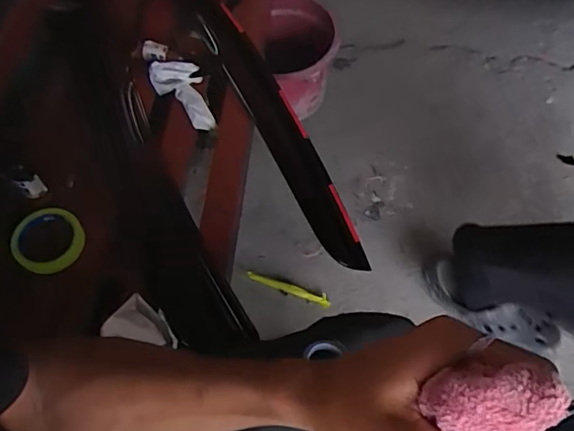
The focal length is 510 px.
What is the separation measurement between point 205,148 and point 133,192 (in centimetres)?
58.8

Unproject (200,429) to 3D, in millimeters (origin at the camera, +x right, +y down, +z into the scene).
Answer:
(-58, 146, 349)

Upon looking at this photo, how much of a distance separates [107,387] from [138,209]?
1.541ft

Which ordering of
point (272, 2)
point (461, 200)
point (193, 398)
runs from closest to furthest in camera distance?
1. point (193, 398)
2. point (272, 2)
3. point (461, 200)

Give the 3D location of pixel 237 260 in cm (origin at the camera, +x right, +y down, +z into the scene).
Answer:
(-11.8, 10.7, 122.6)

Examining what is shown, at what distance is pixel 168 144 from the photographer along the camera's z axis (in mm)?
1376

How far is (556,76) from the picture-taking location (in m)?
1.704

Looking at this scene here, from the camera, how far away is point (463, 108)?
173.4 centimetres

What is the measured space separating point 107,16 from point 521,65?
4.586 ft

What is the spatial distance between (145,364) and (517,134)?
1.560 m

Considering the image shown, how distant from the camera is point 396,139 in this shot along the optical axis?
1791 mm

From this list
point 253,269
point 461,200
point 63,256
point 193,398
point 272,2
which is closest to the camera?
point 193,398

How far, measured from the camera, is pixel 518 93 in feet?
5.590

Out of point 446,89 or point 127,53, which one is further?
point 446,89

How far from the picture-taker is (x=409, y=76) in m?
1.699

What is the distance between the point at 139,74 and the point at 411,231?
74.8 cm

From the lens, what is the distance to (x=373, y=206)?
4.516ft

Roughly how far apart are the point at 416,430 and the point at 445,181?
5.132 feet

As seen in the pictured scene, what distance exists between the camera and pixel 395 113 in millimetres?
1757

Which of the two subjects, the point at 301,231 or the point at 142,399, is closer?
the point at 142,399

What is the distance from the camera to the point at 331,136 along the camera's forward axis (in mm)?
1886

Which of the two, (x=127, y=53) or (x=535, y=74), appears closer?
(x=127, y=53)

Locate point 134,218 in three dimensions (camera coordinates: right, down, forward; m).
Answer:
(-0.238, 0.004, 0.800)
